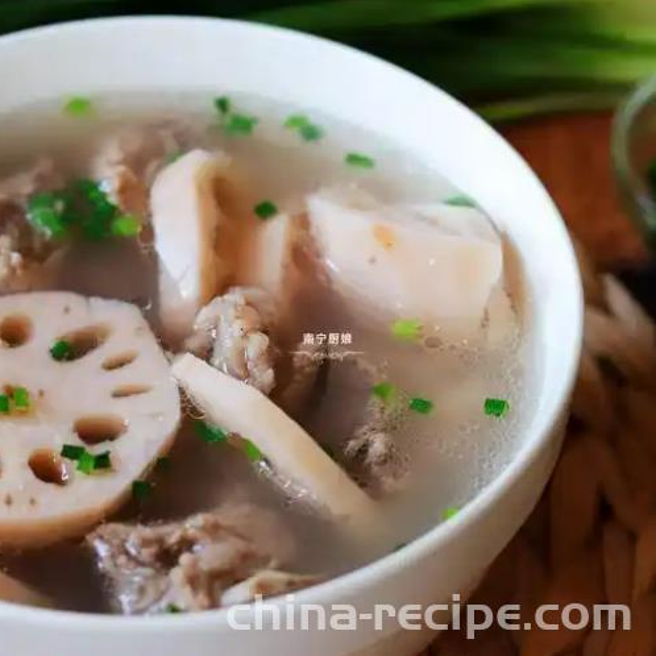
Which is the more distant of pixel (200, 380) and the bowl rim at pixel (125, 622)?
Answer: pixel (200, 380)
Which is the more distant of pixel (11, 154) and the cooked pork piece at pixel (185, 559)?
Answer: pixel (11, 154)
Given 0.3 m, is pixel (498, 349) nearer the camera than that? (Y/N)
Answer: N.
distance from camera to pixel (164, 322) (meters)? Round it.
Answer: 0.48
Judging from the image, how far is the bowl rim at pixel (125, 622) from the cooked pork piece at pixel (185, 559) (meters)? Round it.
Answer: 0.04
